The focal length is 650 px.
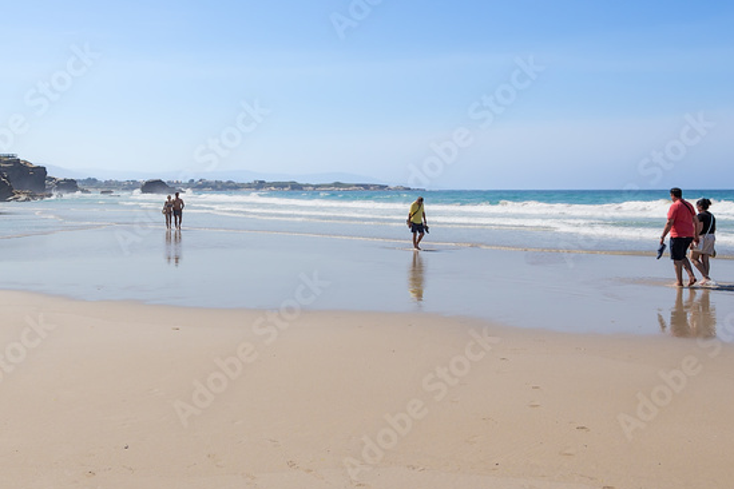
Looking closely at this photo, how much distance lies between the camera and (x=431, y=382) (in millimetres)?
7241

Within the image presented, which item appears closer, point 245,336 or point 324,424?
point 324,424

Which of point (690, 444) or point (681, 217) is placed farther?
point (681, 217)

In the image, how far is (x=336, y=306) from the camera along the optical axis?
11.9m

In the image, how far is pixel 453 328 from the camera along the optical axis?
10186 mm

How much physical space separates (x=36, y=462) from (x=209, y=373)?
2.59m

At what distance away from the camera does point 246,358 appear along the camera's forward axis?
8.02 m

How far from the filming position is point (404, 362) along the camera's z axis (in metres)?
8.06

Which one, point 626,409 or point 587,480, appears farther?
point 626,409

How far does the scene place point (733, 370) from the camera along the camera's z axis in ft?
26.7

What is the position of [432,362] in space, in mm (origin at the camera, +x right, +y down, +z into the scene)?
(756, 1395, 8089)

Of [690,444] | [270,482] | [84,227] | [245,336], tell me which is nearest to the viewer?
[270,482]

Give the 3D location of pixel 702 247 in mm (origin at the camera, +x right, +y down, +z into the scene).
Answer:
(7390, 5, 15128)

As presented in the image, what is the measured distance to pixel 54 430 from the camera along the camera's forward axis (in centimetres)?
546

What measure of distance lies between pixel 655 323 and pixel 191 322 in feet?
24.2

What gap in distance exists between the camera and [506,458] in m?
5.28

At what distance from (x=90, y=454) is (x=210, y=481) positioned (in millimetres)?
1076

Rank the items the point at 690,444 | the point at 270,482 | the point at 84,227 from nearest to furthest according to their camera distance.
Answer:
1. the point at 270,482
2. the point at 690,444
3. the point at 84,227

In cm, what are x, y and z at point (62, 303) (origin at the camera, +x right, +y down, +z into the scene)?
(-555, 107, 1150)

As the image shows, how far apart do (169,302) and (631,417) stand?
8.28m

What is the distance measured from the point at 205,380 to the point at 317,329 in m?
2.96

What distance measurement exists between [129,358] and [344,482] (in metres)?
4.16

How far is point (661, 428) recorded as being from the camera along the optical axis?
240 inches
